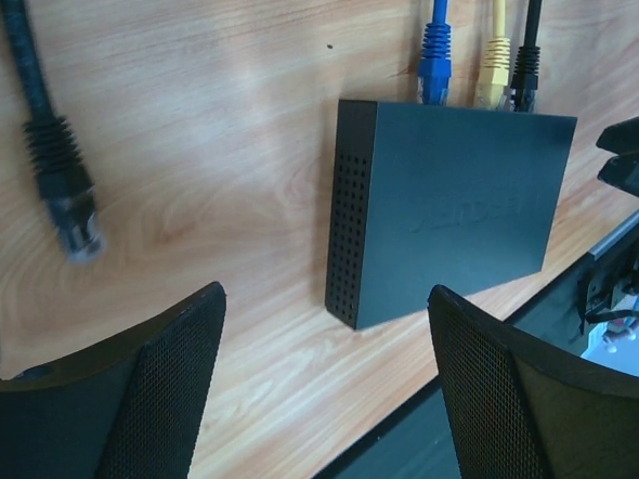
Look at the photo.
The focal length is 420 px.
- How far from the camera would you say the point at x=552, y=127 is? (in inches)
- 9 inches.
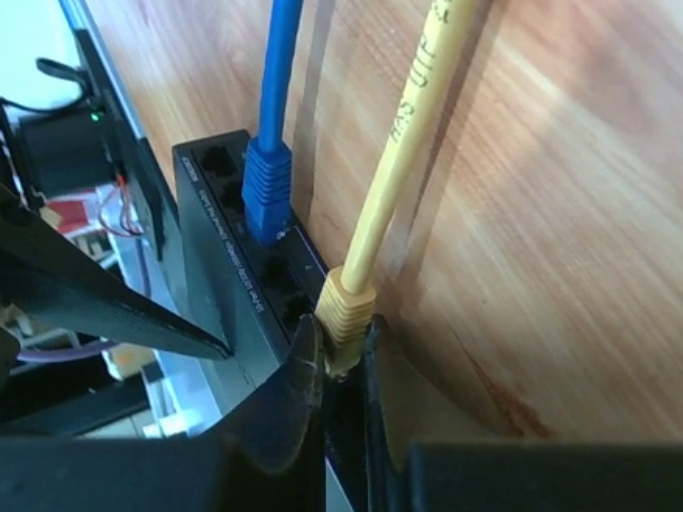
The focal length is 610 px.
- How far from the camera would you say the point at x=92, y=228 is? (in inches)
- 38 inches.
